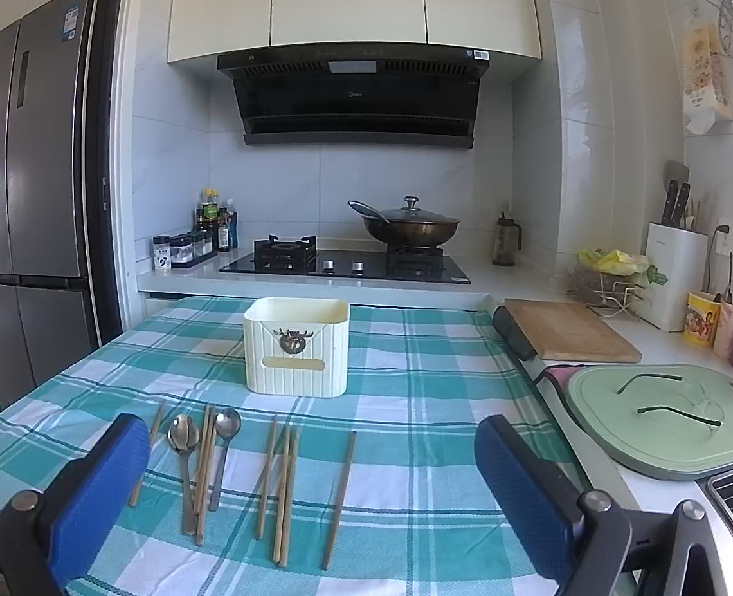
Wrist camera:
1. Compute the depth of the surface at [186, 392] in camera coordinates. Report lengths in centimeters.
57.1 centimeters
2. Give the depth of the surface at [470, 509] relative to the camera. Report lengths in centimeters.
37.9 centimeters
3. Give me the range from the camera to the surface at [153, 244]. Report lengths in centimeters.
108.9 centimeters
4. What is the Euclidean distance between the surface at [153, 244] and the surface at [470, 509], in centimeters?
112.2 centimeters
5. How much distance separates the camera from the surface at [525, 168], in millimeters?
1313 millimeters
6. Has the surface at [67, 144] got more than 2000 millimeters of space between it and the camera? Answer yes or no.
no
